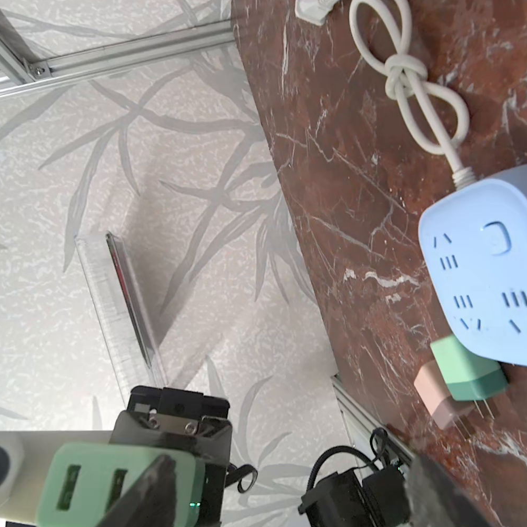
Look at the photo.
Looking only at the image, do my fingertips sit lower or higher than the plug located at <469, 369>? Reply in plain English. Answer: The fingertips are lower in the image.
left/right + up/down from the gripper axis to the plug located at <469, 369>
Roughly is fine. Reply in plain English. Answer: The alignment correction needed for the plug located at <469, 369> in the gripper frame is 0.13 meters right and 0.09 meters down.
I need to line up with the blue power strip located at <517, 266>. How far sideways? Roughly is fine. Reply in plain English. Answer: To line the gripper up with the blue power strip located at <517, 266>, it needs to move 0.12 meters right.
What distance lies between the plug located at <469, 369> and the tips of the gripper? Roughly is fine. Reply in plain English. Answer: Measured at the fingertips, my distance to the plug located at <469, 369> is 0.21 meters.
